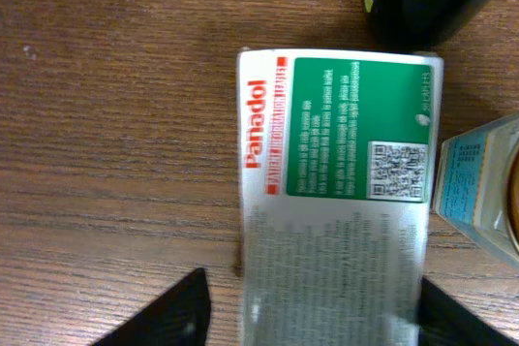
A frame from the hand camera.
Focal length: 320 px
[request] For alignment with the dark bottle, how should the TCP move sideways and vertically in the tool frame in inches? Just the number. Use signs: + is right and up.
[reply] 1.1, 2.8
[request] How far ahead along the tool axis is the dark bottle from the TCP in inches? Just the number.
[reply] 0.7
